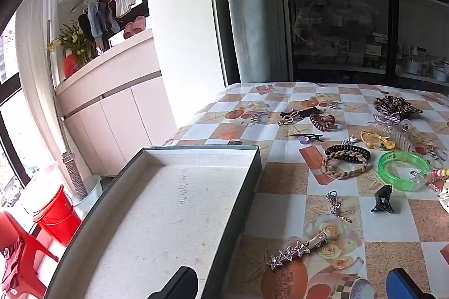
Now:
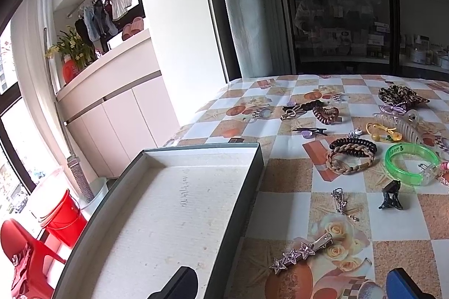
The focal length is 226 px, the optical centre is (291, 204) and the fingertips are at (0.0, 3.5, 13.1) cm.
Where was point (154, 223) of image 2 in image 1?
[152, 219]
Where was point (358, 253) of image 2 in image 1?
[351, 252]
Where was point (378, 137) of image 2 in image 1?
[372, 145]
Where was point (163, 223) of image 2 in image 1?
[161, 219]
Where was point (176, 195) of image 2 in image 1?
[175, 193]
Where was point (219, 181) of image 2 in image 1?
[217, 181]
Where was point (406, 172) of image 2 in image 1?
[398, 178]
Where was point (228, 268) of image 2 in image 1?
[225, 264]
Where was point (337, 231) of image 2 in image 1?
[331, 231]
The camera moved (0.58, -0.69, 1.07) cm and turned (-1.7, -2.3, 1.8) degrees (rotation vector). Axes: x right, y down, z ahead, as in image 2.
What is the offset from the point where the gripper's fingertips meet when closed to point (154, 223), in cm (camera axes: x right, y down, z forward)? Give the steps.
Same point in image 1: (152, 219)
Lens distortion: noticeable, but triangulation still works here
With the camera's turn undone = (152, 219) rotated by (1.7, 2.3, -1.8) degrees = (165, 216)
Parallax in x = 165 - 154 = 11 px
Pixels from centre = 165 - 291 = -126 px
Depth = (focal length × move right - pixels from centre × move ahead) / parallax = (226 × 0.58 - (-126) × 1.07) / 11 = (131.08 - (-134.82)) / 11 = 265.9 / 11 = 24.2 cm
Right of the camera ≈ -16.9 cm
Down from the camera ≈ 2.4 cm
Offset = (right, down, depth) - fingertips = (-16.9, 2.4, 24.2) - (0.0, 3.5, 13.1) = (-16.9, -1.1, 11.1) cm
Between the fingers? no
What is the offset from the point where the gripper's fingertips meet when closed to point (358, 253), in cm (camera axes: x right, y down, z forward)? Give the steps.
Same point in image 1: (351, 252)
Lens distortion: small
With the camera's turn undone = (351, 252) rotated by (1.7, 2.3, -1.8) degrees = (362, 243)
Parallax in y = 243 - 253 = -10 px
Pixels from centre = 243 - 204 = 39 px
Depth = (focal length × move down - pixels from centre × move ahead) / parallax = (226 × (-0.69) - 39 × 1.07) / (-10) = (-155.94 - 41.73) / (-10) = -197.67 / (-10) = 19.8 cm
Right of the camera ≈ 6.2 cm
Down from the camera ≈ 4.5 cm
Offset = (right, down, depth) - fingertips = (6.2, 4.5, 19.8) - (0.0, 3.5, 13.1) = (6.2, 1.0, 6.7) cm
Between the fingers? no
